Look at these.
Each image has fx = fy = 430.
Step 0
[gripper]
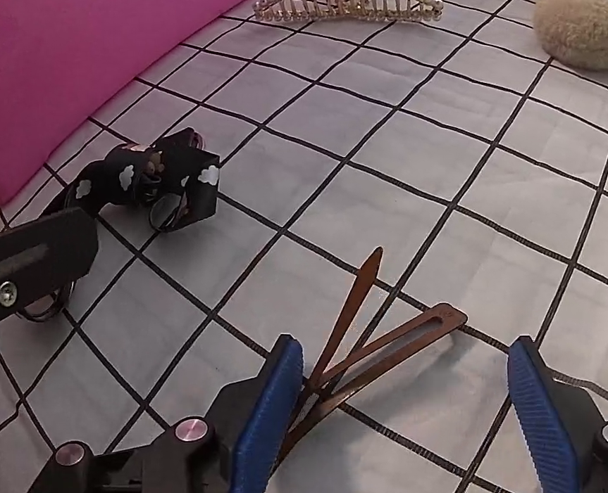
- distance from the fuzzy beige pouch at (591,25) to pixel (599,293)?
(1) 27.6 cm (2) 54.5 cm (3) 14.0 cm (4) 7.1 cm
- (3) 14.0 cm
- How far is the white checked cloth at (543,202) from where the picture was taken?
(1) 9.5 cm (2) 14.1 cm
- (2) 14.1 cm
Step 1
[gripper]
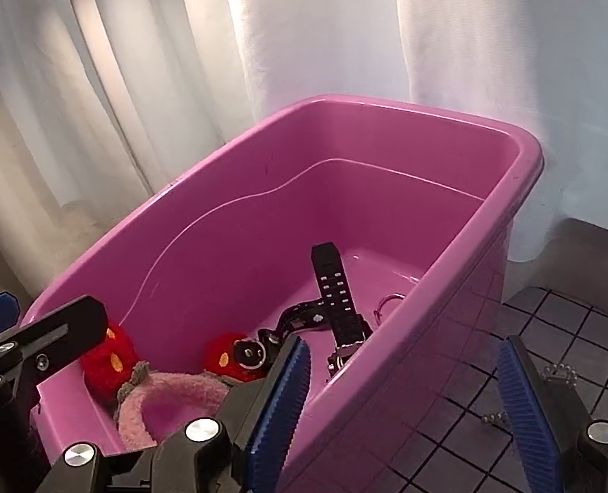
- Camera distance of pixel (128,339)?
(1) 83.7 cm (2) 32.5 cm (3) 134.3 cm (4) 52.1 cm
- (2) 32.5 cm
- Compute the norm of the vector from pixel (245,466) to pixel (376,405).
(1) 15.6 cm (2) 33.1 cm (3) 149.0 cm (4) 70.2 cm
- (1) 15.6 cm
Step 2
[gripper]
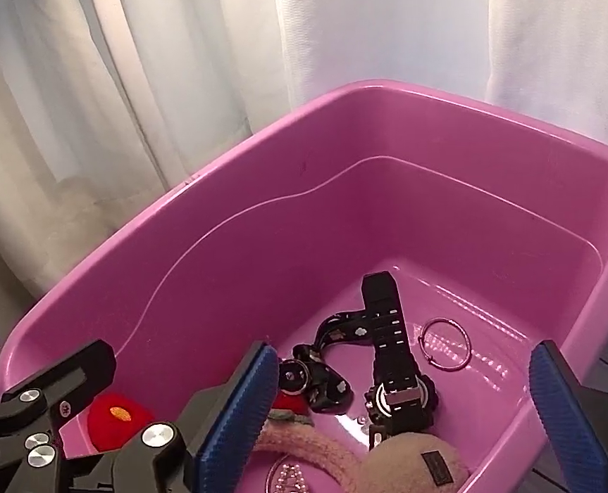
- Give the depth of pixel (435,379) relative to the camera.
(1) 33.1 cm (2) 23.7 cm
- (1) 33.1 cm
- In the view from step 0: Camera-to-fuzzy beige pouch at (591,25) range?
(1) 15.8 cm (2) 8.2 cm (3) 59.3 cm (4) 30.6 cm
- (1) 15.8 cm
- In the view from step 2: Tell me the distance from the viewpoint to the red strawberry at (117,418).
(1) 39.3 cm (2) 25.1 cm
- (2) 25.1 cm
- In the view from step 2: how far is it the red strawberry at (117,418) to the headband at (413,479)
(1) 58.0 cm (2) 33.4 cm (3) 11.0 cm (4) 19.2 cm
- (4) 19.2 cm
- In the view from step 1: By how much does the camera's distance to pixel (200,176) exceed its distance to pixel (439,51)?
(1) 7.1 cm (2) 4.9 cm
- (1) 7.1 cm
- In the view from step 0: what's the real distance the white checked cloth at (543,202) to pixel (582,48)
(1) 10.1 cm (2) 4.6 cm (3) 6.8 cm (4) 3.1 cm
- (1) 10.1 cm
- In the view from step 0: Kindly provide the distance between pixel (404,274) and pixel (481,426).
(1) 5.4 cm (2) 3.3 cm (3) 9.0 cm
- (1) 5.4 cm
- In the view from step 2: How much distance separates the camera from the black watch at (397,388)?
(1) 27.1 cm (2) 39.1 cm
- (1) 27.1 cm
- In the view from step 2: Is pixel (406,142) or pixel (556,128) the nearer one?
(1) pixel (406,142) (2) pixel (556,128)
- (2) pixel (556,128)
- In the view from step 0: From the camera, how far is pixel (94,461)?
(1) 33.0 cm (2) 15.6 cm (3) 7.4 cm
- (3) 7.4 cm
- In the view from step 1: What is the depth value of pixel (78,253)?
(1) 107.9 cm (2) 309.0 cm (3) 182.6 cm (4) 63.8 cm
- (4) 63.8 cm
